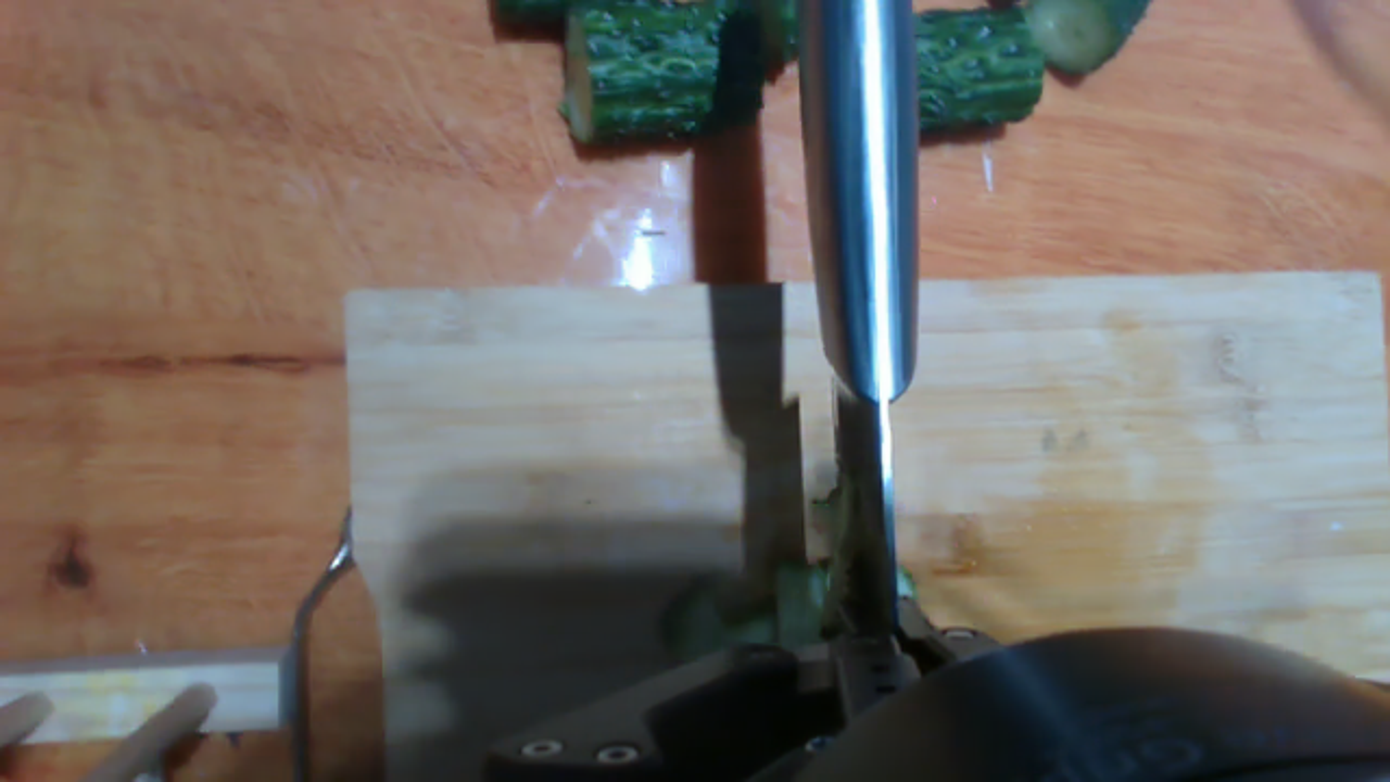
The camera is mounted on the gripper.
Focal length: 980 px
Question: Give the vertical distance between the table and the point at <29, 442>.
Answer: It's 0.000 metres up.

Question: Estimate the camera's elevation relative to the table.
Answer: It's 0.312 metres up.

